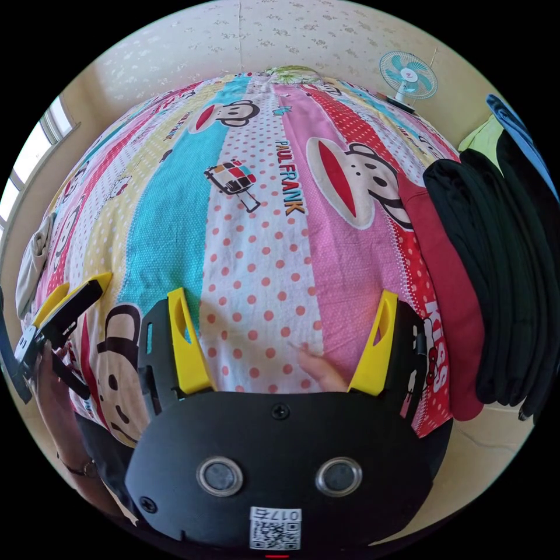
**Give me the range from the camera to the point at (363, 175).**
25 cm

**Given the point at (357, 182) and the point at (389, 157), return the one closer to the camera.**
The point at (357, 182)

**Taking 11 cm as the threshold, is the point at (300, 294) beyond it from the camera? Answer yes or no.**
Yes

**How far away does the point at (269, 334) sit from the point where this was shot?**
17 cm

